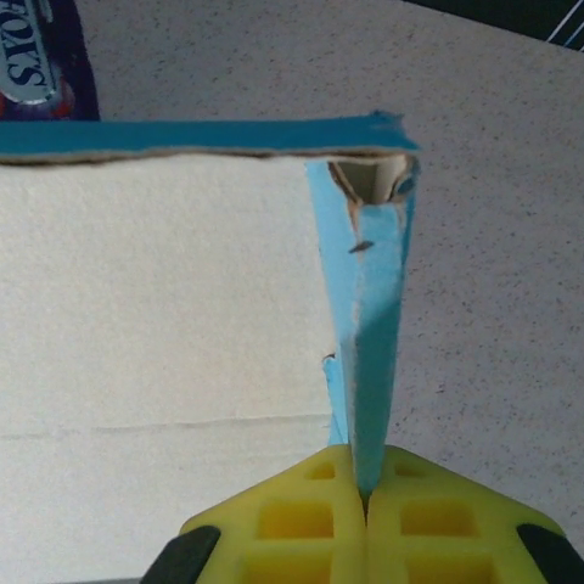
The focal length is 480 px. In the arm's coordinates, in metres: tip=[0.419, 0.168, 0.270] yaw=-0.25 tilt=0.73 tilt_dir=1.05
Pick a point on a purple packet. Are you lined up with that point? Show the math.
Purple packet: pixel (23, 55)
Going straight down, the gripper lands at: (282, 431)
Error right in the picture ≈ -0.183 m
Error up in the picture ≈ 0.246 m
Picture right, in the arm's axes = (cos(yaw), sin(yaw)) = (cos(-0.25), sin(-0.25)) = (0.969, -0.247)
Picture up, in the arm's axes = (-sin(yaw), cos(yaw)) = (0.247, 0.969)
Move = error right × picture right + error up × picture up = -0.183 × (0.969, -0.247) + 0.246 × (0.247, 0.969) = (-0.117, 0.284) m
New position = tip + move = (0.419, 0.168) + (-0.117, 0.284) = (0.302, 0.452) m
Distance to move = √((-0.117)² + 0.284²) = 0.307 m
Lined up (within 0.02 m)? 0.307 ≥ 0.02, so no
